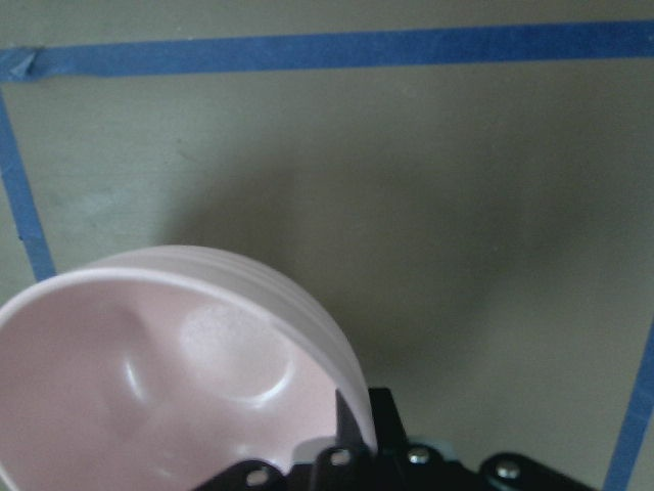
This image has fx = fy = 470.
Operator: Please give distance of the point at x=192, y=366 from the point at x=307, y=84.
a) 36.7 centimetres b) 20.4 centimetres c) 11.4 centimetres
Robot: c)
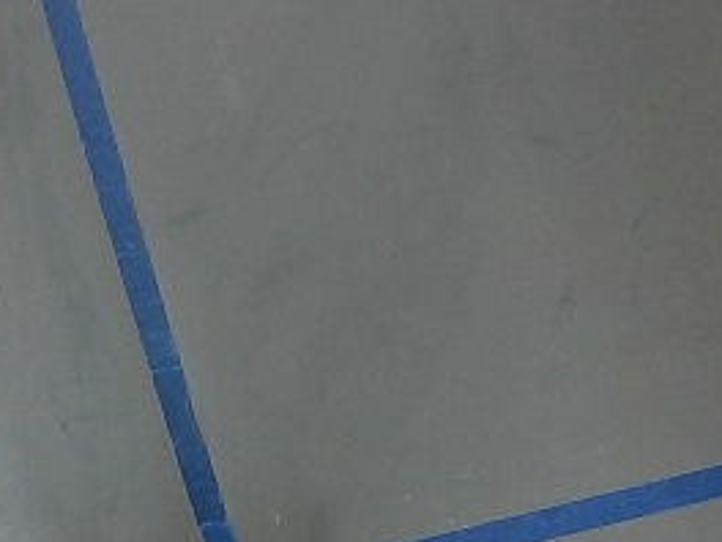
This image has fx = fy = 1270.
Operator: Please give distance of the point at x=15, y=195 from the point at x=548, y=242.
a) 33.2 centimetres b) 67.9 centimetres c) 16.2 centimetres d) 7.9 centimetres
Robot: c)
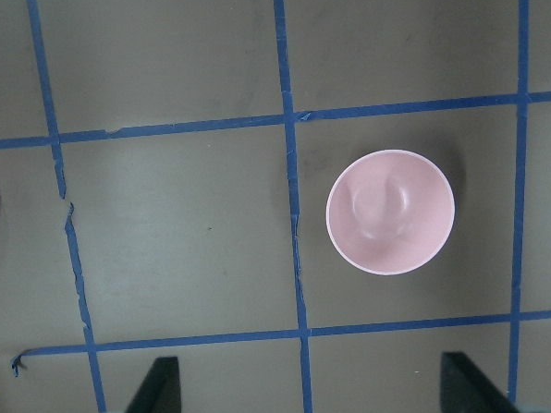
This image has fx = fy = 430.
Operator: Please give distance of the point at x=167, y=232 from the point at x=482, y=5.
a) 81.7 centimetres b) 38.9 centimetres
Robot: b)
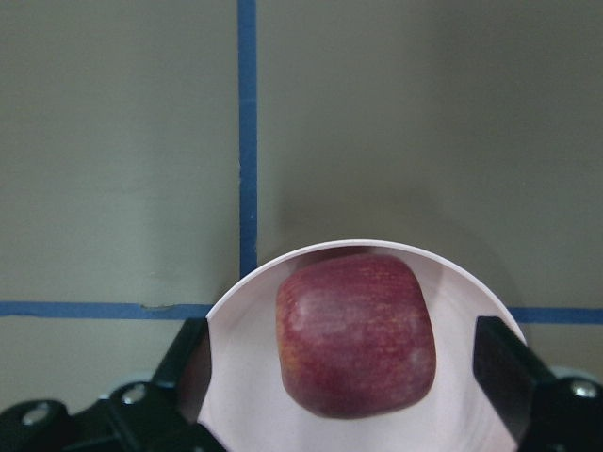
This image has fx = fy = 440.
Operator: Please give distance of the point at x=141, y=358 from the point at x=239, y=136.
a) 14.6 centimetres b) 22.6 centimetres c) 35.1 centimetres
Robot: a)
